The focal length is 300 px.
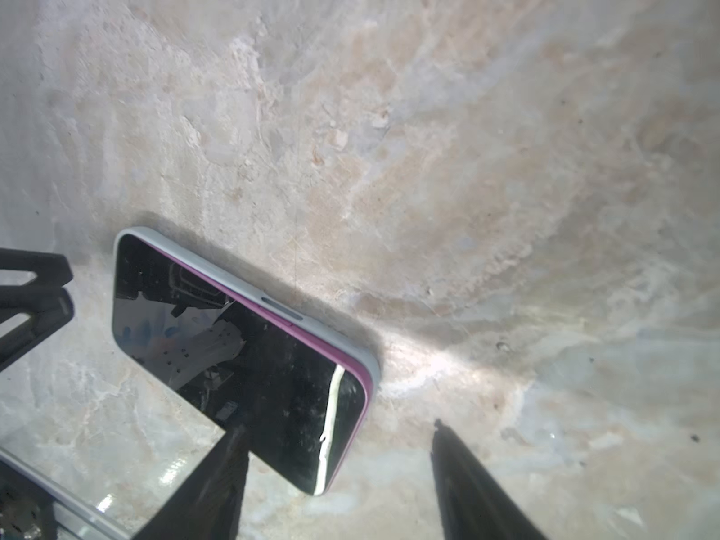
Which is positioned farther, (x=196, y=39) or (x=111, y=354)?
(x=111, y=354)

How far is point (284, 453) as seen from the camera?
0.464 feet

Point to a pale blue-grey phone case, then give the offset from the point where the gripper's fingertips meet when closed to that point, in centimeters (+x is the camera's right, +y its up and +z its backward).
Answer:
(210, 269), offset (-6.6, 5.1, -5.0)

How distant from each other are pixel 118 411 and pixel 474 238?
0.818 feet

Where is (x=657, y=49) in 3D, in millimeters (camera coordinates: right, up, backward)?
(82, 57, -91)

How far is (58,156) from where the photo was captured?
163 mm

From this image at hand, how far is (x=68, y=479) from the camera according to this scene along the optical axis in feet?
0.79

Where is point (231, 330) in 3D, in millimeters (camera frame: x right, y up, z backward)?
(-61, -26, -138)

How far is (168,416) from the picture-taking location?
18.5 cm

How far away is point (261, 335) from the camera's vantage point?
0.13 meters

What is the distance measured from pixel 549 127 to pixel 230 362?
154mm

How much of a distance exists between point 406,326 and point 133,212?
0.503 ft

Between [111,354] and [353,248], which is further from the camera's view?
[111,354]

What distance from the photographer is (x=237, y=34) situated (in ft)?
0.40

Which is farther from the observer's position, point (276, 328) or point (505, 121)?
point (276, 328)

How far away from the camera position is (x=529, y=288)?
0.11 meters

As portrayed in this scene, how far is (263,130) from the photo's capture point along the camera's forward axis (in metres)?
0.13

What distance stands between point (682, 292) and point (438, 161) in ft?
0.28
